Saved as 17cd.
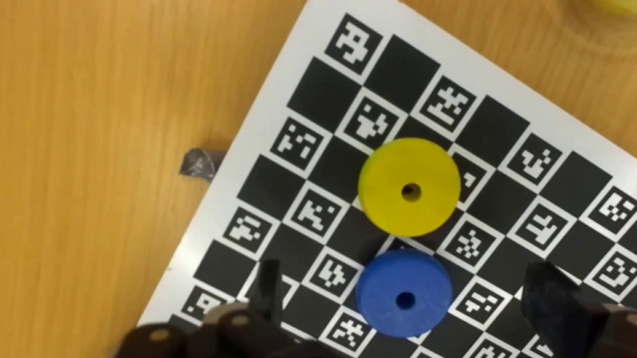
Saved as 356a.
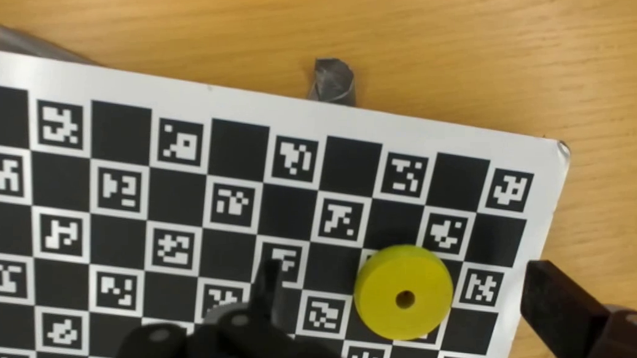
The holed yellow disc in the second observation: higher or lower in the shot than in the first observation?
lower
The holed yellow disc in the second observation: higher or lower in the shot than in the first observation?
lower
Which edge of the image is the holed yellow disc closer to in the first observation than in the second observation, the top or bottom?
top
